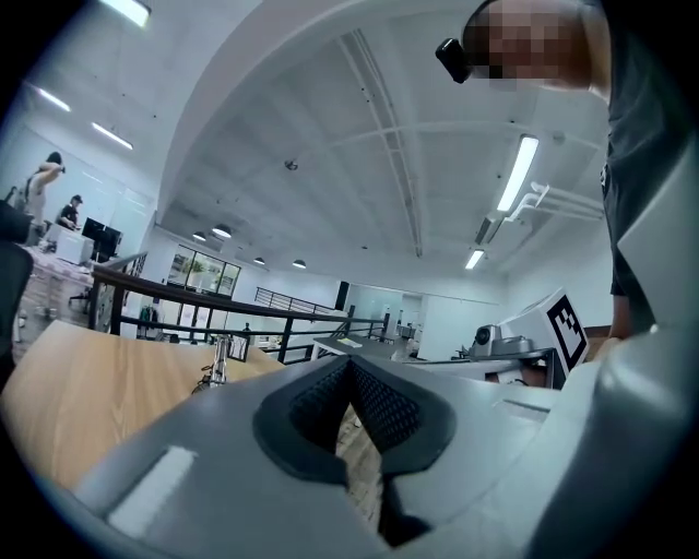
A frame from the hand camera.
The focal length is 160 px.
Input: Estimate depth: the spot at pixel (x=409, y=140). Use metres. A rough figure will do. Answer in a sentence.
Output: The range from the camera to the spot at pixel (x=409, y=140) is 1.8 m.
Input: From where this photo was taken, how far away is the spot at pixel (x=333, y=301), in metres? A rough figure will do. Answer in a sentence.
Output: In this image, the depth of the spot at pixel (x=333, y=301) is roughly 6.3 m.
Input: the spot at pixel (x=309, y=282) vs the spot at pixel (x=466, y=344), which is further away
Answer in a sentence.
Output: Between the spot at pixel (x=309, y=282) and the spot at pixel (x=466, y=344), the object deeper in the scene is the spot at pixel (x=309, y=282).
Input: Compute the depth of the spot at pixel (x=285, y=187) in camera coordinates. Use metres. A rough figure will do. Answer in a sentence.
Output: The spot at pixel (x=285, y=187) is at a depth of 3.6 m.
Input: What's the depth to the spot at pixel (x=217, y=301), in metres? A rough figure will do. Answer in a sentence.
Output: The range from the camera to the spot at pixel (x=217, y=301) is 1.0 m.
